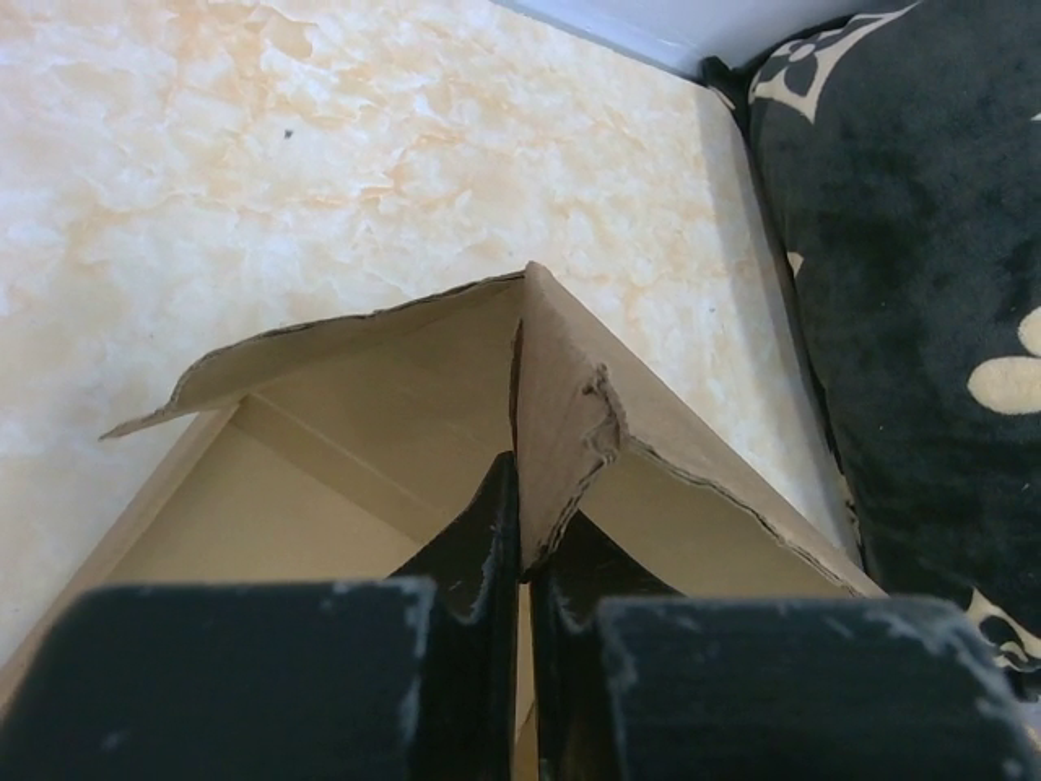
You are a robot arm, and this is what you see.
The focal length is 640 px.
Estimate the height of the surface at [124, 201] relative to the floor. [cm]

0.0 cm.

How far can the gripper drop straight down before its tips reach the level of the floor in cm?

22.6 cm.

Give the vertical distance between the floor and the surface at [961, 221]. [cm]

17.5 cm.

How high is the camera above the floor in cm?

35.1 cm.

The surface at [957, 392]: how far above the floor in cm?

14.8 cm.

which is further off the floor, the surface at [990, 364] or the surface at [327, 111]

The surface at [990, 364].

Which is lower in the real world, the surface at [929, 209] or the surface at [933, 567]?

The surface at [933, 567].

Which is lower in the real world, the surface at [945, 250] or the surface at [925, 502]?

The surface at [925, 502].

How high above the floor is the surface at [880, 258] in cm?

11.9 cm.

